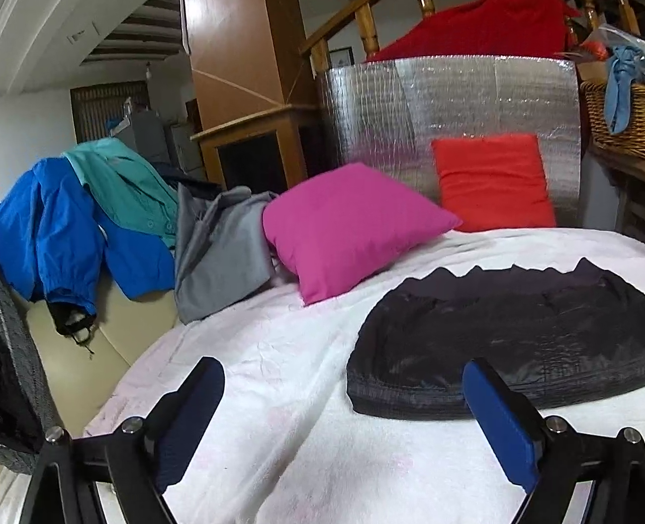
**Question:** If you measured from the camera, how much farther would point (515,161) be than the pink cushion near (347,231)?
**Answer:** Approx. 21.3 cm.

**Question:** How much distance lies between the black quilted garment near (518,337) and the silver foil panel near (447,115), point to point?
**Answer:** Approx. 95.7 cm.

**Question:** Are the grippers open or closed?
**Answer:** Both grippers look open, with nothing held in their jaws.

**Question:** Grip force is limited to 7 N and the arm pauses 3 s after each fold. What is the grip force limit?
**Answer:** 7 N

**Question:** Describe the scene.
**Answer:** A bed with a white cover holds a dark, crumpled fabric item, with a magenta cushion and a red cushion toward the back. Blue, teal and grey clothes are piled on a cream seat at the left, and a shiny silver panel stands behind the bed. Black gripper parts reach in from the bottom corners.

**Question:** Which one is more in the foreground, the silver foil panel near (447,115) or the white blanket near (291,372)?
**Answer:** The white blanket.

